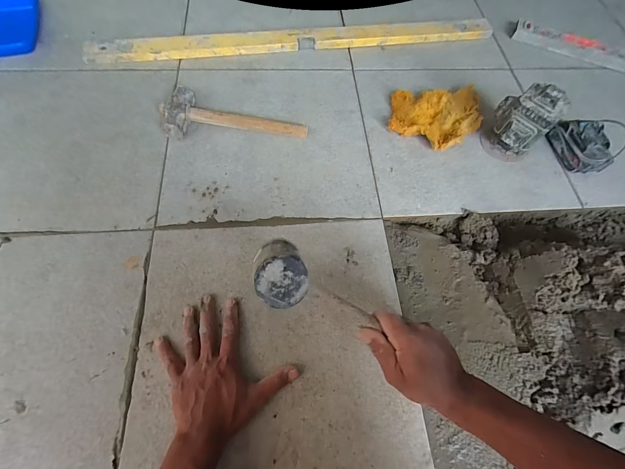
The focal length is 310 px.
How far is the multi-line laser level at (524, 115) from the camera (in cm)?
59.2
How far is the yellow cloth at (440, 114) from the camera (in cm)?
65.5
